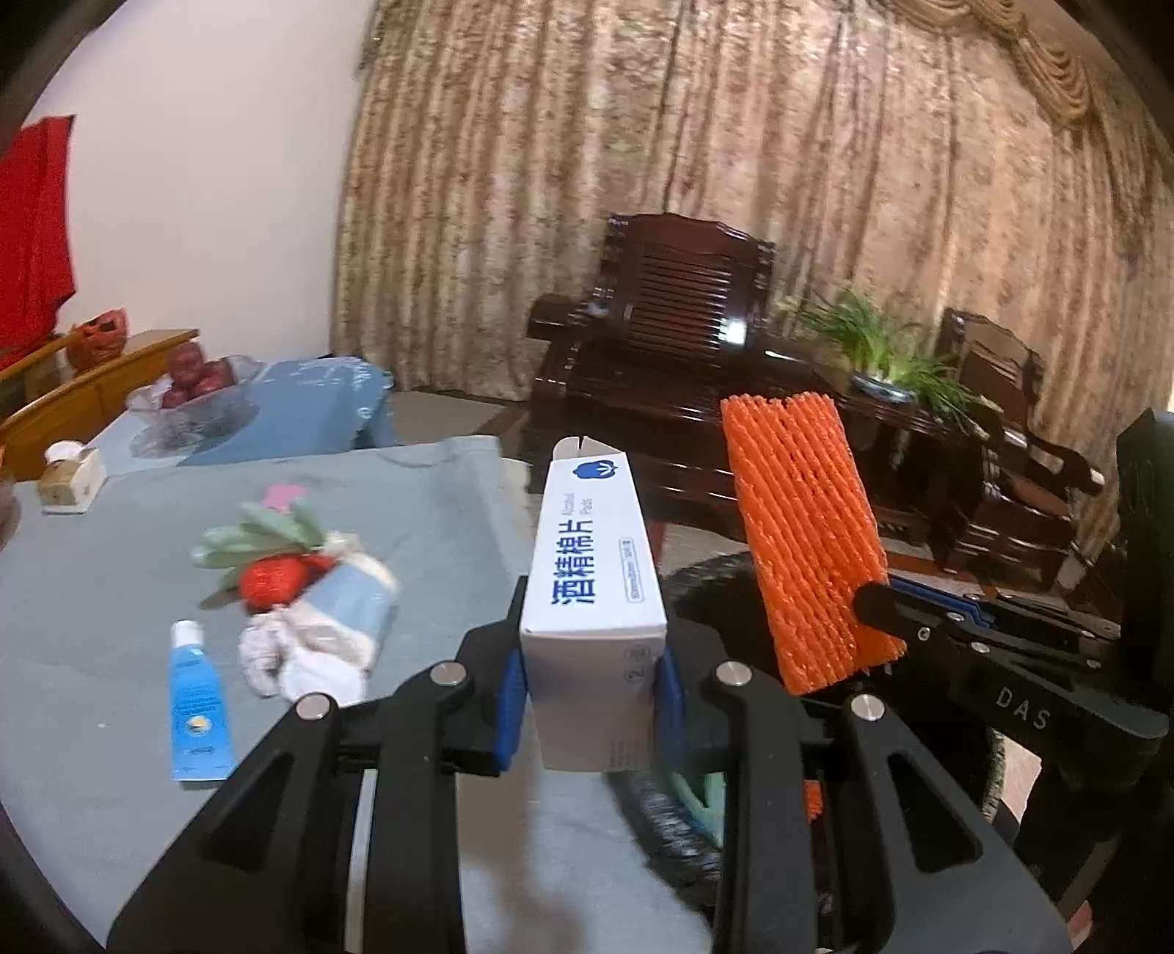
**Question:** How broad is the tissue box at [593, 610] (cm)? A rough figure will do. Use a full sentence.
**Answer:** Width-wise, the tissue box at [593, 610] comes in at 3 centimetres.

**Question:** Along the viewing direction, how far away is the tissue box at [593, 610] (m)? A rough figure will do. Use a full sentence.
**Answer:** Measured from the camera, the tissue box at [593, 610] is 0.09 metres away.

